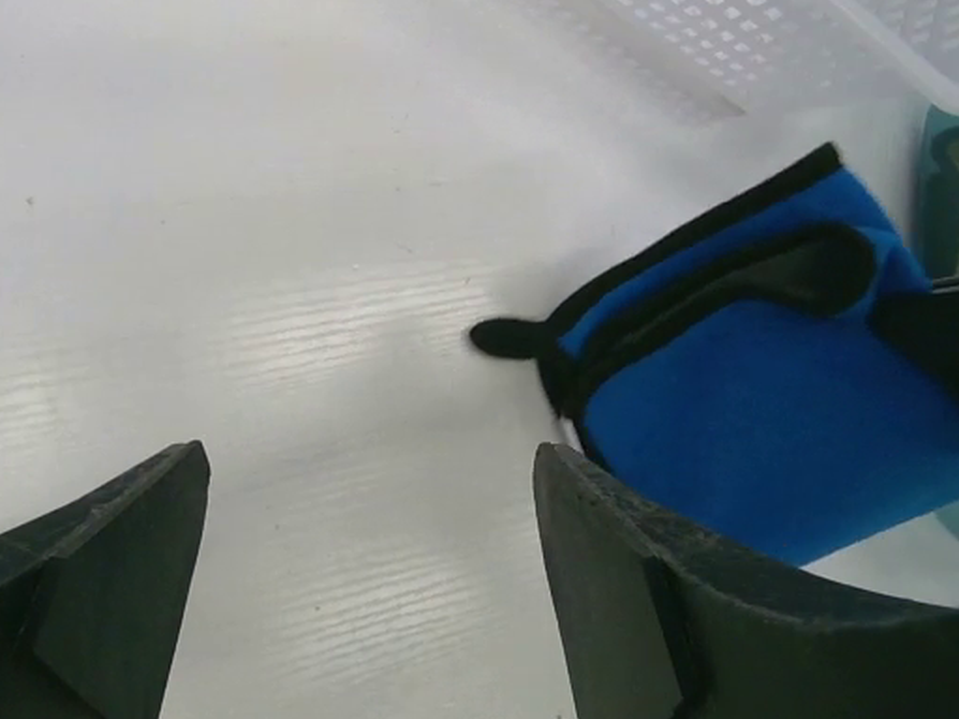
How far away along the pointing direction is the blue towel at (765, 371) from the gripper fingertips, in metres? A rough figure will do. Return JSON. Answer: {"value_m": 0.09}
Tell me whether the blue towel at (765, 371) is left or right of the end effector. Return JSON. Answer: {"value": "right"}
